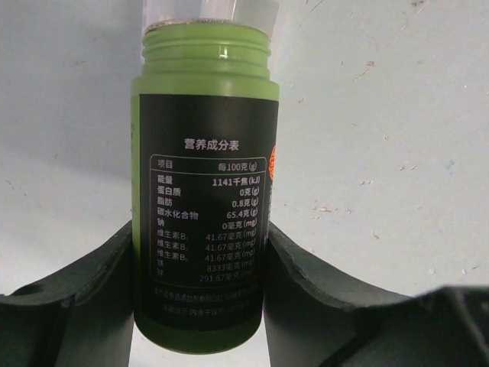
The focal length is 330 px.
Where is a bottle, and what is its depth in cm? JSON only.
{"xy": [205, 93], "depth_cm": 8.8}
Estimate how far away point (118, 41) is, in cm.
17.2
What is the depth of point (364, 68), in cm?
13.8
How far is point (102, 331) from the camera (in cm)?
7.6
